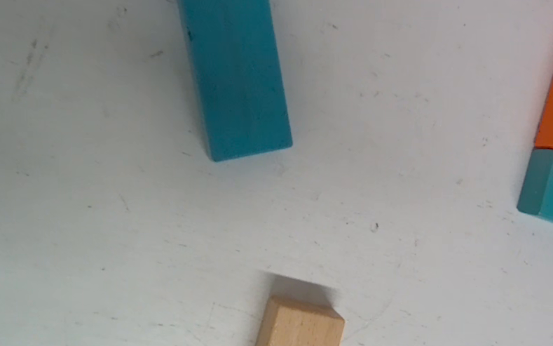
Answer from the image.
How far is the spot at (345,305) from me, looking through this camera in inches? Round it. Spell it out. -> Eight inches
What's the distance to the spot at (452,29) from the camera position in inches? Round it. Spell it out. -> Eight inches
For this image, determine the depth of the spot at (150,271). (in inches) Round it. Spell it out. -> Seven inches
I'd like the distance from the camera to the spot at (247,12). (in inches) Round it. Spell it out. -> Six inches
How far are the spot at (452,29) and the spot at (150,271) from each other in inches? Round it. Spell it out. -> Six inches
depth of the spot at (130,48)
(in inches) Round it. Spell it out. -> Seven inches
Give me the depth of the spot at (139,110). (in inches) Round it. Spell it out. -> Seven inches
